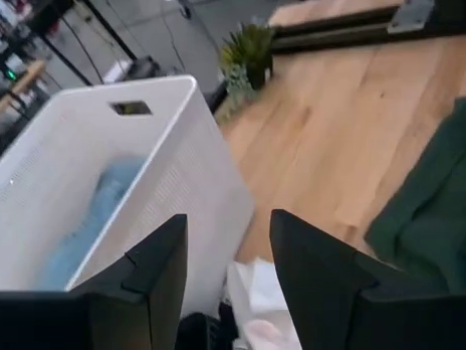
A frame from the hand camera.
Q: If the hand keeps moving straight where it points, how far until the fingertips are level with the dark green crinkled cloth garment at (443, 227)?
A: 0.156m
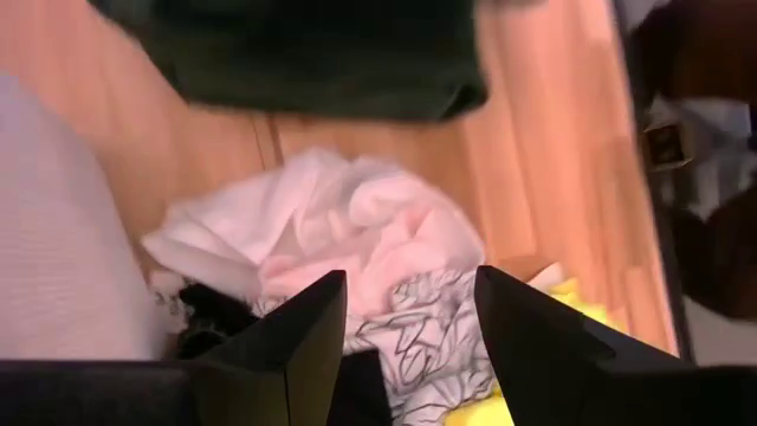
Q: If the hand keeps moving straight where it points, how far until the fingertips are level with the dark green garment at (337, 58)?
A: 0.240m
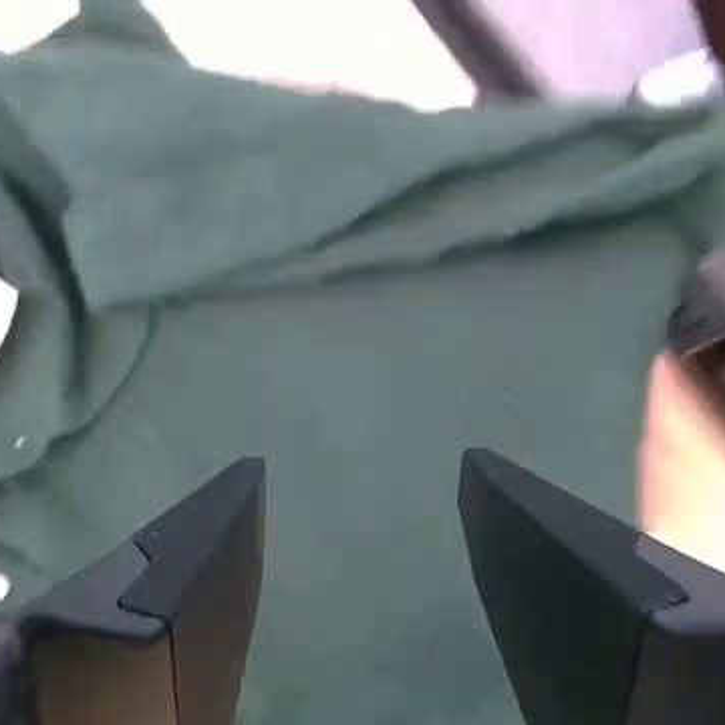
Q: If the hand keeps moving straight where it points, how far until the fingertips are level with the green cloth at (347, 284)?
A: 0.115m
